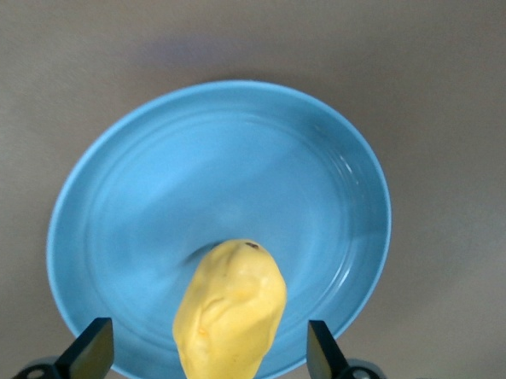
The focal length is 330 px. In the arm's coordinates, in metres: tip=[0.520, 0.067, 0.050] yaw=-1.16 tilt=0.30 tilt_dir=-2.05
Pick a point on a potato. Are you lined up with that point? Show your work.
Potato: pixel (229, 321)
Where the gripper would land: (211, 316)
Gap right in the image ≈ 0.009 m
Gap up in the image ≈ -0.003 m
Image right, in the arm's axes = (cos(yaw), sin(yaw)) = (cos(-1.16), sin(-1.16)) = (0.399, -0.917)
Image up, in the arm's axes = (-sin(yaw), cos(yaw)) = (0.917, 0.399)
Move = gap right × image right + gap up × image up = 0.009 × (0.399, -0.917) + (-0.003) × (0.917, 0.399) = (0.001, -0.009) m
Goal = tip + move = (0.520, 0.067) + (0.001, -0.009) = (0.521, 0.058) m
Length of the move = √(0.001² + (-0.009)²) = 0.009 m
Lined up (within 0.02 m)? 0.009 < 0.02, so yes
